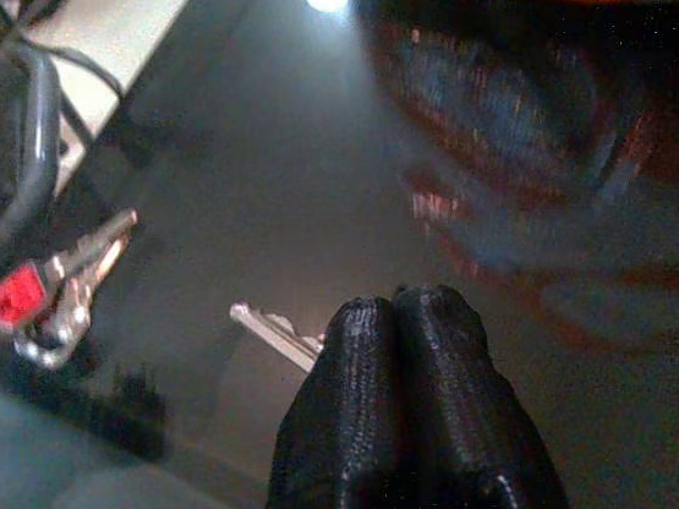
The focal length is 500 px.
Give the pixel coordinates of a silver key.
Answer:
(274, 327)

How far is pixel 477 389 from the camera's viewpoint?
0.058 m

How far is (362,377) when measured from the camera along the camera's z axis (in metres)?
0.063

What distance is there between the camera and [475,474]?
5.2cm

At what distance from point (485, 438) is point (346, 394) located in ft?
0.055

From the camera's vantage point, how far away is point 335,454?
5.3 cm

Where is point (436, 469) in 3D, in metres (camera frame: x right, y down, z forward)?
(0.012, 0.026, 0.060)

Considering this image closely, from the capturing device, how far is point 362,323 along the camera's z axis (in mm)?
71

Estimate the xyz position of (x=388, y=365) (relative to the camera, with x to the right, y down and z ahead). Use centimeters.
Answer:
(0.6, 1.4, 6.2)

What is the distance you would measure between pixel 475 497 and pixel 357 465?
0.50 inches

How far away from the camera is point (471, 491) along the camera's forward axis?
0.180 ft

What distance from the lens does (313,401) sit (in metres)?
0.060

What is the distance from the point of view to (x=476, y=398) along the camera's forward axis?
0.057 metres
